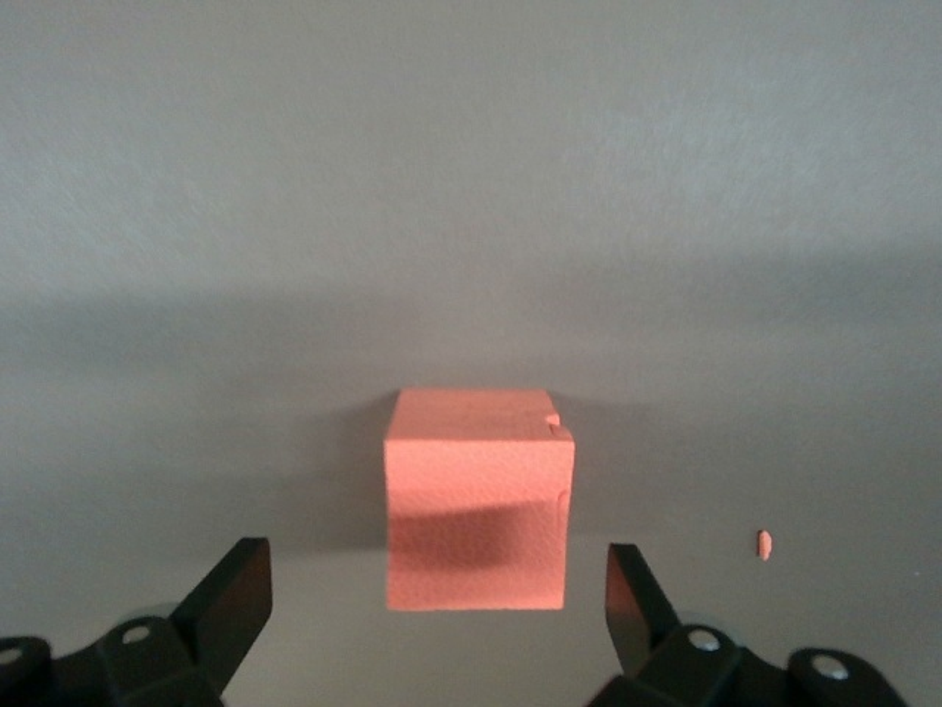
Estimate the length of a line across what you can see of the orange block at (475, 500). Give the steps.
True size ≈ 5.7 cm
Edge pixels: (386, 500), (570, 500)
Apparent size = 570 − 386 = 184 px
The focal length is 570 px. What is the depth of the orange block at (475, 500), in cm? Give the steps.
Depth = focal length × true size ÷ apparent size = 570 × 5.7 ÷ 184 = 17.7 cm
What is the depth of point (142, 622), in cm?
10.6
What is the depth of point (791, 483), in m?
0.247
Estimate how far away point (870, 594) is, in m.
0.259
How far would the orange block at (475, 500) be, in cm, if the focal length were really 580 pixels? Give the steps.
Depth = focal length × true size ÷ apparent size = 580 × 5.7 ÷ 184 = 18.0 cm
